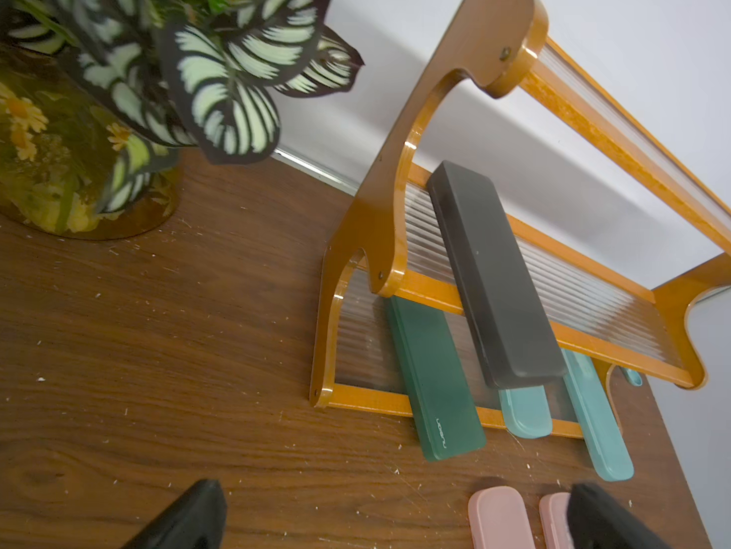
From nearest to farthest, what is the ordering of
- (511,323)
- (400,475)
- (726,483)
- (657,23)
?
(511,323) → (400,475) → (657,23) → (726,483)

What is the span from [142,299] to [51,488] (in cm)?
13.9

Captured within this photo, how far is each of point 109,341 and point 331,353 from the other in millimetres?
178

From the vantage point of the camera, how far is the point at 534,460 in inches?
16.32

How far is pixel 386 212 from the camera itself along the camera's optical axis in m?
0.266

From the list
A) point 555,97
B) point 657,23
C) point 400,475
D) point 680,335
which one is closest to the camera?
point 555,97

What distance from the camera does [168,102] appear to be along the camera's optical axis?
166 millimetres

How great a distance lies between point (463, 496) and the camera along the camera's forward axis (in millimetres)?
350

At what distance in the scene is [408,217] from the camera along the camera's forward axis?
285 mm

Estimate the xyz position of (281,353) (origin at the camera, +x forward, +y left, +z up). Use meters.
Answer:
(0.349, 0.082, -0.077)

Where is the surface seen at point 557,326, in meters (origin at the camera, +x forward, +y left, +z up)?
(0.303, -0.189, -0.048)

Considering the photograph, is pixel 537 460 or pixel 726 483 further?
pixel 726 483

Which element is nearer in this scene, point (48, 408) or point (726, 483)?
point (48, 408)

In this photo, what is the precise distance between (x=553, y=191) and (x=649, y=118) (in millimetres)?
148

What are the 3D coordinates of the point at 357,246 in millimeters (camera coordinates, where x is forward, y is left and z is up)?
(309, 5, 22)

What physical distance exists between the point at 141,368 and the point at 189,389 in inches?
1.54

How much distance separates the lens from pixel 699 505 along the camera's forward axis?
0.555m

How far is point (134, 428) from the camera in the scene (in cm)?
27.4

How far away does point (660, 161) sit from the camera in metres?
0.237

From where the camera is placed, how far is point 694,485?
57.2 centimetres

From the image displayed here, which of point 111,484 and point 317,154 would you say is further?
point 317,154

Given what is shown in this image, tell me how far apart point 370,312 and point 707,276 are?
0.481 m

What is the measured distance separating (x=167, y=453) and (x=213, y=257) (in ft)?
0.580
